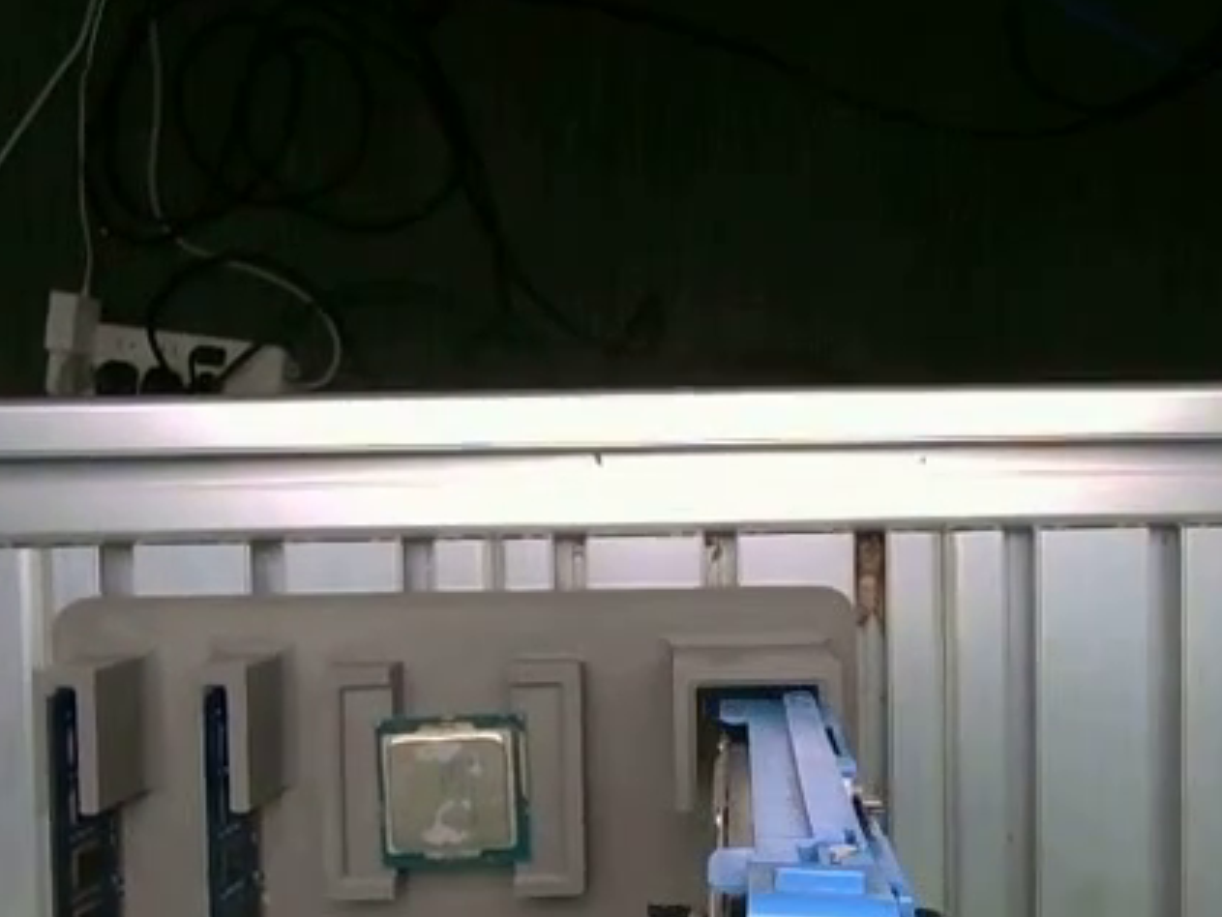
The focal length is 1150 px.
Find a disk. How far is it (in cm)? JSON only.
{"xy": [796, 776], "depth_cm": 20.2}
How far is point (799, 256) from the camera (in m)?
1.142
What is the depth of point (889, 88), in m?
1.139
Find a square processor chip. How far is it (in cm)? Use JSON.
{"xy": [454, 793], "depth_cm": 28.5}
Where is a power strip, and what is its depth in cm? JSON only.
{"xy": [175, 346], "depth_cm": 112.5}
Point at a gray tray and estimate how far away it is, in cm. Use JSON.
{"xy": [599, 645], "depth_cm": 29.8}
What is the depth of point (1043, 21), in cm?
114.2
